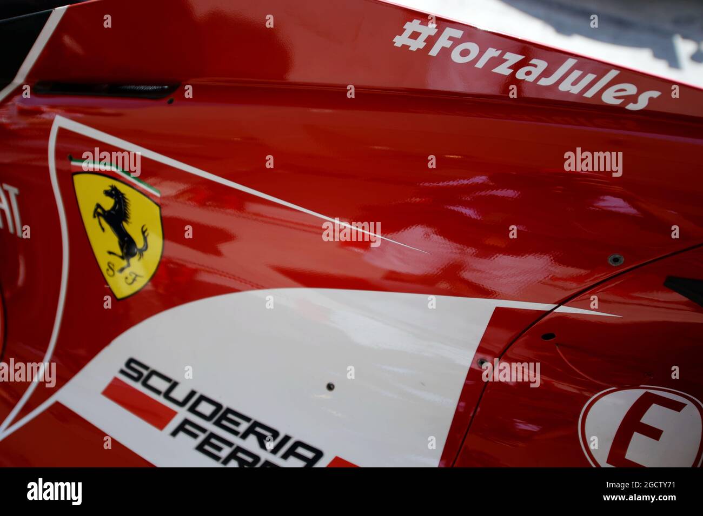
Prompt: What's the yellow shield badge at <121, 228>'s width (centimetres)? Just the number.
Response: 6.6

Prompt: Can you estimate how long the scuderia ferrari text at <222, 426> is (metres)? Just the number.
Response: 0.179

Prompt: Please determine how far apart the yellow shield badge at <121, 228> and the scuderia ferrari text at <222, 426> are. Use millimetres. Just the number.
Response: 192

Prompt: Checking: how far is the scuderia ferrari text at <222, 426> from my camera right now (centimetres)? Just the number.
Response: 60.8

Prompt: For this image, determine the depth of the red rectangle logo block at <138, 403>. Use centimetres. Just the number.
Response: 63.7

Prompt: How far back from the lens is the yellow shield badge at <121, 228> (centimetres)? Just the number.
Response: 63.0

